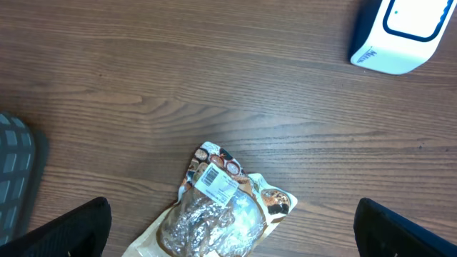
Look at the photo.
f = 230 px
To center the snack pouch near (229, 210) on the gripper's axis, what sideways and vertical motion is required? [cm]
In gripper coordinates, pointing the fingers straight at the snack pouch near (229, 210) calls for a shift of 0.1 centimetres to the left and 15.5 centimetres down.
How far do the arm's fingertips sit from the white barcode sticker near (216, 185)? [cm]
My estimate: 21.5 centimetres.
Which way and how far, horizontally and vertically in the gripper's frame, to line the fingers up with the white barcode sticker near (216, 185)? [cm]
Move the gripper 1.8 centimetres to the left and 12.9 centimetres down.
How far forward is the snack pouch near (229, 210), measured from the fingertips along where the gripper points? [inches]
6.0 inches or so.
